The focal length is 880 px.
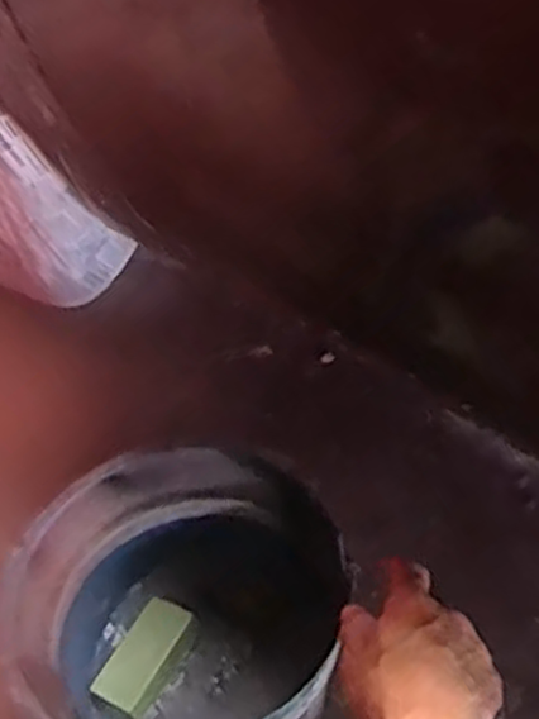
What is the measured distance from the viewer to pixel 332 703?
0.778m

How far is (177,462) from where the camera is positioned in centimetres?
77.3

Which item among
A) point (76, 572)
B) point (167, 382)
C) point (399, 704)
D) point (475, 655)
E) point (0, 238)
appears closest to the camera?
point (399, 704)

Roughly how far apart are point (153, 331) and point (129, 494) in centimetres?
47.9

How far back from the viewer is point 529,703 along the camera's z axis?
812mm

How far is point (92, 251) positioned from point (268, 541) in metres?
0.396

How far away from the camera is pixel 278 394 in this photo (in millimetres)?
1073

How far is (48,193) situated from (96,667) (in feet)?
1.504

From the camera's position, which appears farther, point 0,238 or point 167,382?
point 167,382

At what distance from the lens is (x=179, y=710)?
76.2cm

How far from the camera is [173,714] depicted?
75.9 centimetres

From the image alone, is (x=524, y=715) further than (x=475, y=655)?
Yes

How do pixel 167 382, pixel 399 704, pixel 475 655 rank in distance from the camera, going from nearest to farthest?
pixel 399 704 < pixel 475 655 < pixel 167 382

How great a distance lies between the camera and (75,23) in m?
1.226

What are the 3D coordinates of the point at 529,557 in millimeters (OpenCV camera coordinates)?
(266, 202, 898)

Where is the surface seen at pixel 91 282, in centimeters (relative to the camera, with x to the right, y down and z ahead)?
(-21.5, -9.3, 106.9)

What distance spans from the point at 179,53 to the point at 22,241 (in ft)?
1.319

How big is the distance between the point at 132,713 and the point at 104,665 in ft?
0.155

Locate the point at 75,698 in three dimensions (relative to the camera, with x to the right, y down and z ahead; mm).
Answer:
(-160, 280, 752)

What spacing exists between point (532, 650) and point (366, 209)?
1.785ft

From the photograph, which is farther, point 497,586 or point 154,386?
point 154,386

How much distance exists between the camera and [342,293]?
42.06 inches

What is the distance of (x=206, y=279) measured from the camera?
1199 mm
